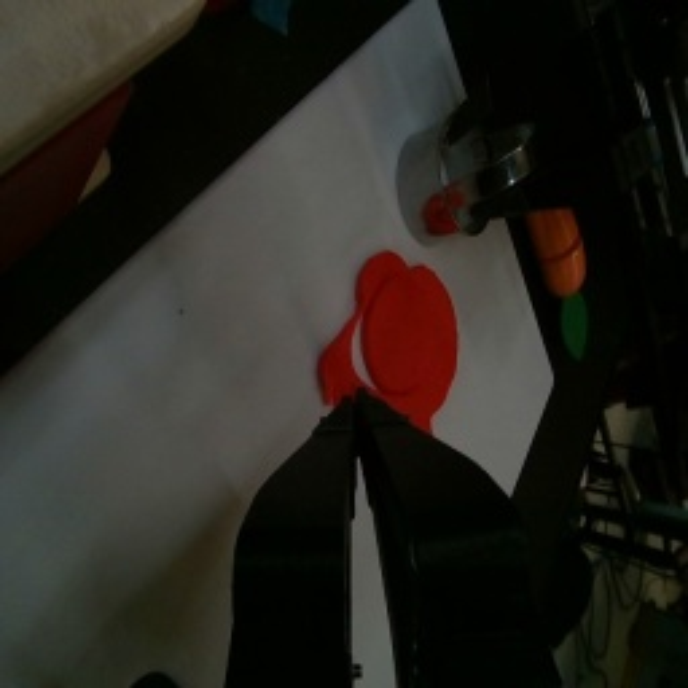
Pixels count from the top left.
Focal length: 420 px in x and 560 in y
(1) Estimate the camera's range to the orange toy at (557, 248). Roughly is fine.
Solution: The range from the camera to the orange toy at (557, 248) is 0.35 m.
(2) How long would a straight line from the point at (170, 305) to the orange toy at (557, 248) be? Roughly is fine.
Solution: Straight-line distance, the point at (170, 305) to the orange toy at (557, 248): 0.31 m.
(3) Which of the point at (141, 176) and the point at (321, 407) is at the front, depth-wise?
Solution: Between the point at (141, 176) and the point at (321, 407), the one closer to the camera is the point at (141, 176).
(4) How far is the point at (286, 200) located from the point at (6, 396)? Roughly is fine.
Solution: From the point at (286, 200) to the point at (6, 396) it is 0.13 m.
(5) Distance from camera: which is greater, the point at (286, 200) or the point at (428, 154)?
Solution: Between the point at (286, 200) and the point at (428, 154), the one lying at greater depth is the point at (428, 154).
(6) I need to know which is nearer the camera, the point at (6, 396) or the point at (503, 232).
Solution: Of the point at (6, 396) and the point at (503, 232), the shallower in depth is the point at (6, 396).
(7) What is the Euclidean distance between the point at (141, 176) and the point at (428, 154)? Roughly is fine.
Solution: Straight-line distance, the point at (141, 176) to the point at (428, 154): 0.15 m.
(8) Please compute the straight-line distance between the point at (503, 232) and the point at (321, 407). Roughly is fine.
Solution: The point at (321, 407) lies at a distance from the point at (503, 232) of about 0.20 m.
